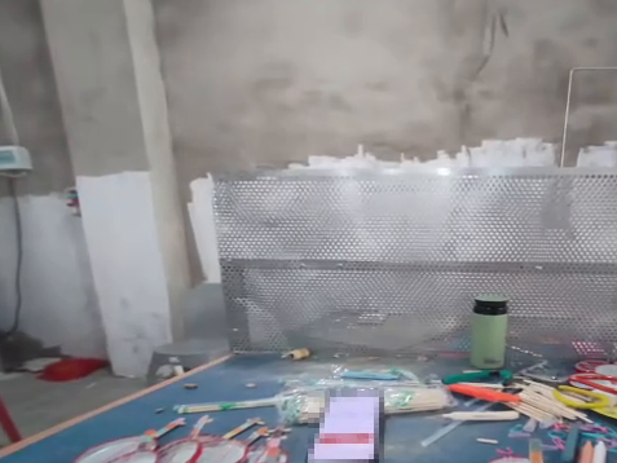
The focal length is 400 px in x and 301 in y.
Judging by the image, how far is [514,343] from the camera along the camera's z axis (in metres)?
0.832

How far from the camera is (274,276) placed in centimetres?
93.6

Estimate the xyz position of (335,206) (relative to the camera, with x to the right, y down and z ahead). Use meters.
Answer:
(0.065, -0.072, 0.961)

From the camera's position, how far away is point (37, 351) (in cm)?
495.8

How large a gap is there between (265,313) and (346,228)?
309 mm

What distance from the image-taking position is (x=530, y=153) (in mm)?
2311

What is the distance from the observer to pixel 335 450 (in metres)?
0.391

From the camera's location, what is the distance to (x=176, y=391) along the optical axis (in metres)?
0.728

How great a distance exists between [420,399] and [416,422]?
0.180ft

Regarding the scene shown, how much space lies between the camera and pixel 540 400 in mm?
480

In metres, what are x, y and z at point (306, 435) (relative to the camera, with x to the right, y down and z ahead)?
(-0.012, 0.323, 0.457)

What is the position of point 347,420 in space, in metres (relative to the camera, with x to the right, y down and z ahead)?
(0.037, 0.303, 0.457)

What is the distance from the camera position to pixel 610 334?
0.773 m

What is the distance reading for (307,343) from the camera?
35.63 inches
